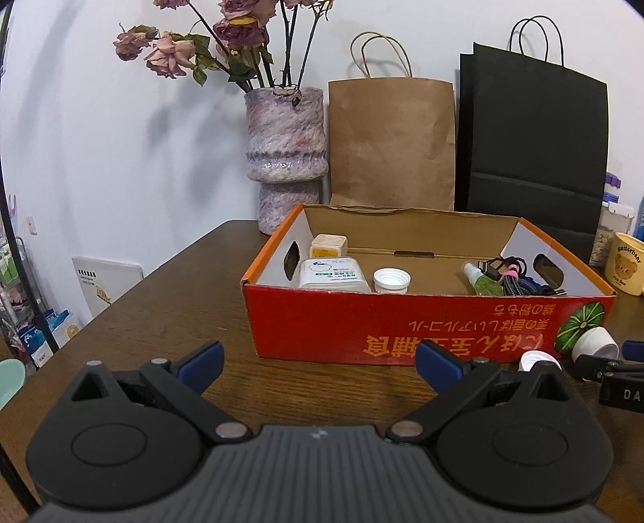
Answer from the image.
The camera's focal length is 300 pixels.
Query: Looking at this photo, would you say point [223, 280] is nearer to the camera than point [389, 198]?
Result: Yes
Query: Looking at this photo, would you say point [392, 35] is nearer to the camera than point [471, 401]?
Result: No
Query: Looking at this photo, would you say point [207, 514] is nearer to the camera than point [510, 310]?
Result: Yes
